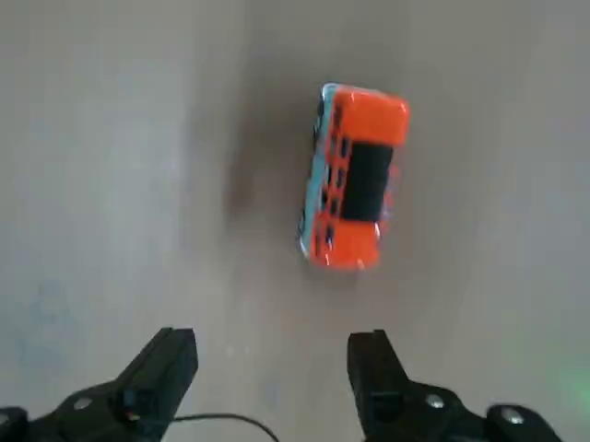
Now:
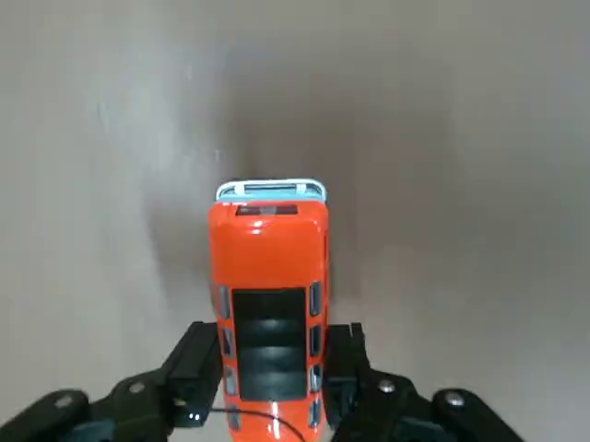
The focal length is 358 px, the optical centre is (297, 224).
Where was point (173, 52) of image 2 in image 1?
[239, 295]
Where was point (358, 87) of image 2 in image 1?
[333, 322]
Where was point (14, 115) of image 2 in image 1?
[143, 314]
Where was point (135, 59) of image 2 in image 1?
[218, 296]
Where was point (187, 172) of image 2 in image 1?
[229, 352]
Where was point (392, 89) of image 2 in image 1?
[351, 325]
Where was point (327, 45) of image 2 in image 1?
[322, 301]
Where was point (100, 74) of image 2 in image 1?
[197, 301]
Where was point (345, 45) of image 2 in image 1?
[331, 302]
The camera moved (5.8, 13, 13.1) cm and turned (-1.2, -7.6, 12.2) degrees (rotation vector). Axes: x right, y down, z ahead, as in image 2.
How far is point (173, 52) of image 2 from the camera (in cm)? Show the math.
In image 1: (239, 295)
Lens distortion: small
With the camera's turn undone = (239, 295) rotated by (1.2, 7.6, -12.2) degrees = (302, 292)
Shift in y = 292 - 52 = 240 px
Pixels from centre = 292 - 224 = 68 px
Depth = (focal length × move down - pixels from centre × move ahead) / shift = (358 × 13 - 68 × 13.1) / 240 = (4654 - 890.8) / 240 = 3763.2 / 240 = 15.7 cm
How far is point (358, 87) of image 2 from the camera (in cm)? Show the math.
In image 1: (333, 322)
Lens distortion: small
With the camera's turn undone = (333, 322) rotated by (1.2, 7.6, -12.2) degrees = (401, 301)
Shift in y = 301 - 87 = 214 px
Pixels from centre = 301 - 224 = 77 px
Depth = (focal length × move down - pixels from centre × move ahead) / shift = (358 × 13 - 77 × 13.1) / 214 = (4654 - 1008.7) / 214 = 3645.3 / 214 = 17.0 cm
